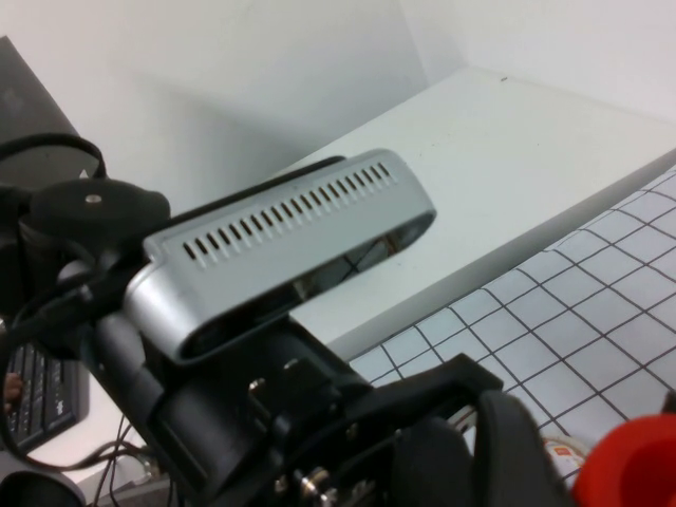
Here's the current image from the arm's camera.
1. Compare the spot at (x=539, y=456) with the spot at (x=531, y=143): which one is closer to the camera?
The spot at (x=539, y=456) is closer to the camera.
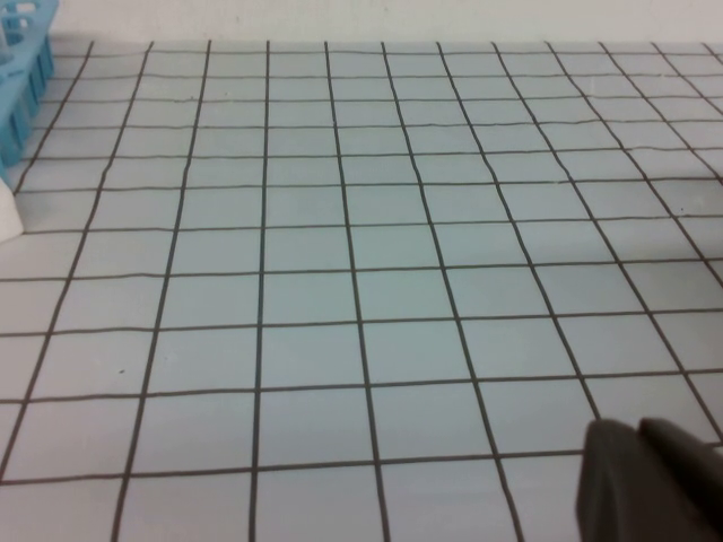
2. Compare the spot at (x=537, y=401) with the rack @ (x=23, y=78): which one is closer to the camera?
The spot at (x=537, y=401) is closer to the camera.
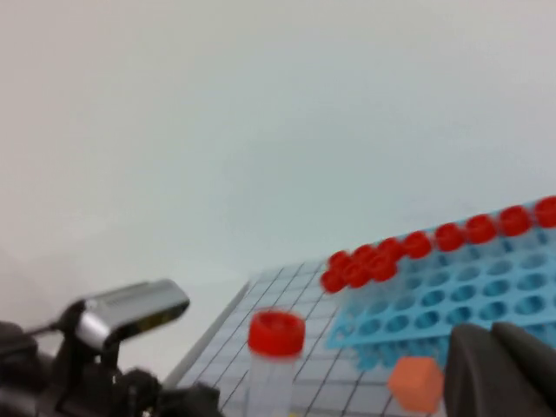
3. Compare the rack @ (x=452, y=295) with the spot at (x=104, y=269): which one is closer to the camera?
The rack @ (x=452, y=295) is closer to the camera.
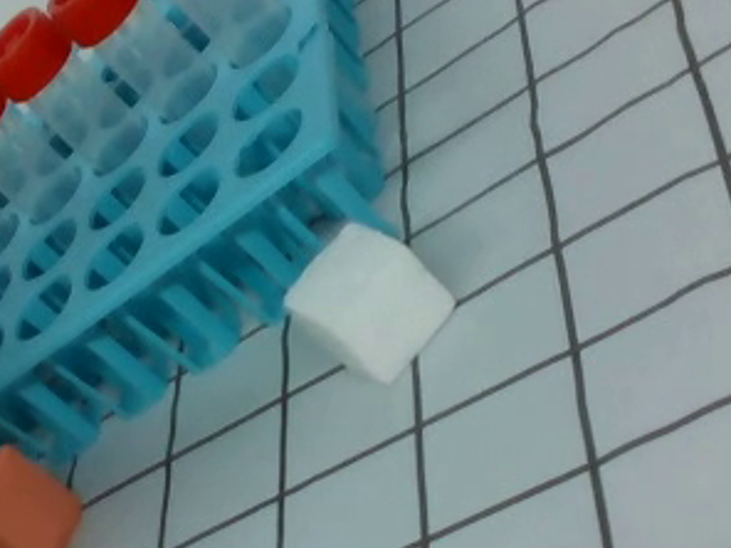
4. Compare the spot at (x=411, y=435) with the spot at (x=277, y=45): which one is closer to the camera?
The spot at (x=411, y=435) is closer to the camera.
